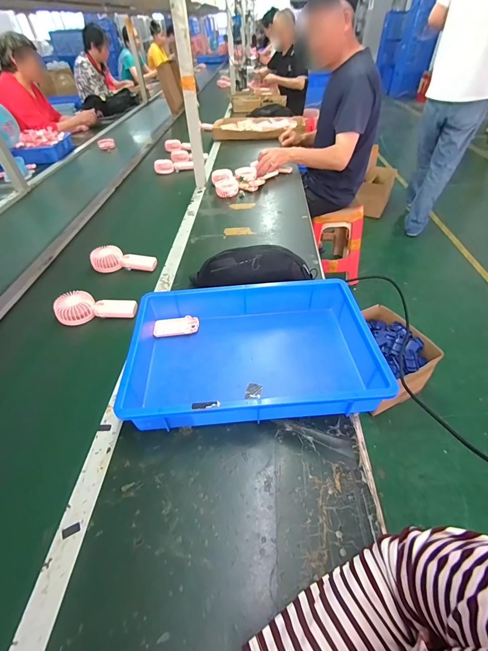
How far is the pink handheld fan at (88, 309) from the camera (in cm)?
70.6
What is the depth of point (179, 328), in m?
0.648
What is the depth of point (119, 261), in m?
0.820
